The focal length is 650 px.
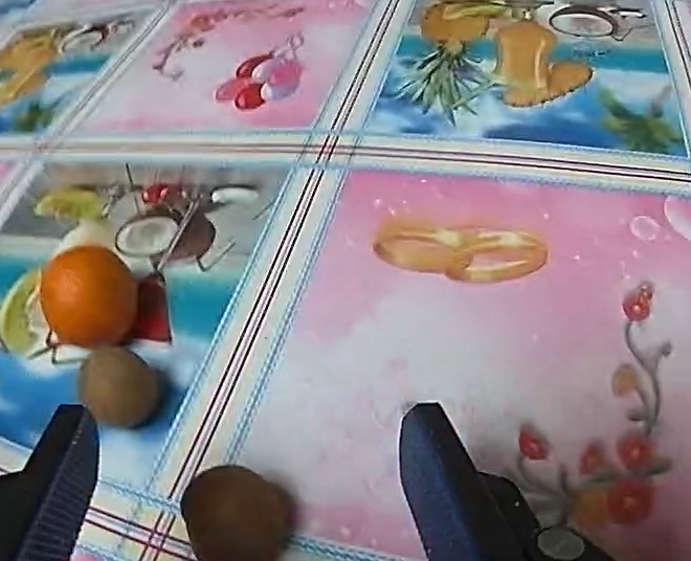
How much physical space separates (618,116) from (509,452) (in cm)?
14.1

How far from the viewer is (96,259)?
182 mm

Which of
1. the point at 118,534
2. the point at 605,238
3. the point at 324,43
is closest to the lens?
the point at 118,534

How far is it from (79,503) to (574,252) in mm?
153

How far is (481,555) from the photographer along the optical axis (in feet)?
0.262

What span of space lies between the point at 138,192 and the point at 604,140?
0.179 m

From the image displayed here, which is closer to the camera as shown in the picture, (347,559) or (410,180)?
(347,559)

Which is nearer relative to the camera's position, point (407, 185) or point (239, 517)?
point (239, 517)

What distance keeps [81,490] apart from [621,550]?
0.118 m

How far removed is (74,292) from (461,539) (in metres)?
0.136

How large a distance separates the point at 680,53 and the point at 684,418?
176mm

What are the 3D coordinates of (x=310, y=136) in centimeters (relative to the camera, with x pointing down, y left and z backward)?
(-5.6, 1.3, -24.5)

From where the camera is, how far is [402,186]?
0.719ft

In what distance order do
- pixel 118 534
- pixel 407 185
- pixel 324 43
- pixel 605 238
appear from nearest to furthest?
pixel 118 534, pixel 605 238, pixel 407 185, pixel 324 43

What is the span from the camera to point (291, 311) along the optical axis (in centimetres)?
19.3

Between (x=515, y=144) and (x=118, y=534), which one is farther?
(x=515, y=144)

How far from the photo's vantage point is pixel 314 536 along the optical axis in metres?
0.148

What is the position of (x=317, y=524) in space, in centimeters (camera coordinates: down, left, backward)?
(6.0, 0.5, -15.0)

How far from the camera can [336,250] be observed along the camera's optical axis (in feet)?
0.674

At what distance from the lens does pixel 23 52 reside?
0.370 meters

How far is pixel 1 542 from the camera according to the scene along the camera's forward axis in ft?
0.237

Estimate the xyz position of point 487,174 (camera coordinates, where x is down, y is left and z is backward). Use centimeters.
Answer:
(-3.6, -4.9, -21.6)

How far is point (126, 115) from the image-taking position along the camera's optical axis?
28.6 centimetres
